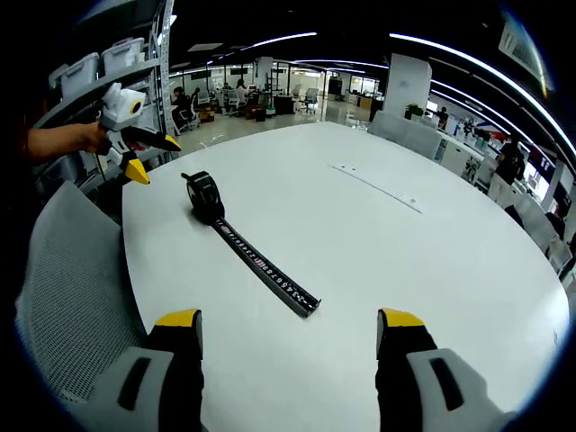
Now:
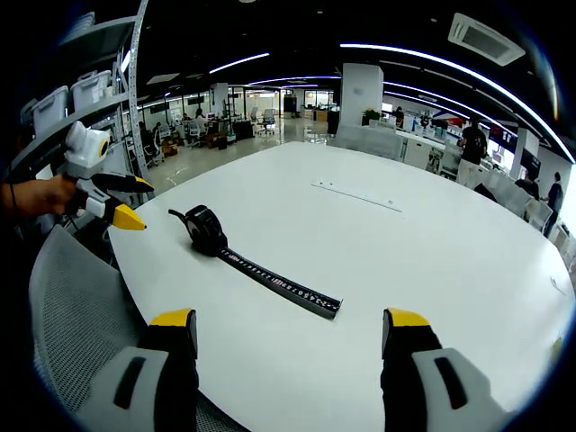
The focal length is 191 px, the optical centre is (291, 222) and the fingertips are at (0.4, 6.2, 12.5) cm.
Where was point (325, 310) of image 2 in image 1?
[299, 307]
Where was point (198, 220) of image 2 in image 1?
[196, 186]
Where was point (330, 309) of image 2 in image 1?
[305, 306]
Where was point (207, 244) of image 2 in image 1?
[204, 211]
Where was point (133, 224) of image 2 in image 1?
[138, 178]
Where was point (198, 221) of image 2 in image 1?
[196, 187]
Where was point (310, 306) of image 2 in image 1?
[285, 298]
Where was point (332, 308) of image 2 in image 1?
[308, 306]
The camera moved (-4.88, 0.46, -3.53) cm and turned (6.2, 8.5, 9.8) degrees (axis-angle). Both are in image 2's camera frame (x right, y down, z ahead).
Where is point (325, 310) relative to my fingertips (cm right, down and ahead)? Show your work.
In image 1: (299, 307)
Lens distortion: small
Without the rotation = (299, 307) rotated by (-6.2, -8.5, -9.8) degrees = (287, 333)
Disparity in x = 287 - 325 = -38 px
Pixels from centre = 287 - 291 = -4 px
Depth = (focal length × move right - pixels from centre × move ahead) / disparity = (191 × (-4.88) - (-4) × (-3.53)) / (-38) = (-932.08 - 14.12) / (-38) = -946.2 / (-38) = 24.9 cm
Right of the camera ≈ 4.8 cm
Down from the camera ≈ 12.7 cm
Offset = (right, down, depth) - fingertips = (4.8, 12.7, 24.9) - (0.4, 6.2, 12.5) = (4.4, 6.5, 12.4) cm
If I closed now, would that point be between the fingertips? no
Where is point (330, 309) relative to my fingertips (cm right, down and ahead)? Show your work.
In image 1: (305, 306)
Lens distortion: small
Without the rotation = (305, 306) rotated by (-6.2, -8.5, -9.8) degrees = (293, 330)
Disparity in x = 293 - 330 = -37 px
Pixels from centre = 293 - 291 = 2 px
Depth = (focal length × move right - pixels from centre × move ahead) / disparity = (191 × (-4.88) - 2 × (-3.53)) / (-37) = (-932.08 - (-7.06)) / (-37) = -925.02 / (-37) = 25.0 cm
Right of the camera ≈ 5.6 cm
Down from the camera ≈ 12.5 cm
Offset = (right, down, depth) - fingertips = (5.6, 12.5, 25.0) - (0.4, 6.2, 12.5) = (5.2, 6.3, 12.5) cm
If I closed now, would that point be between the fingertips? no
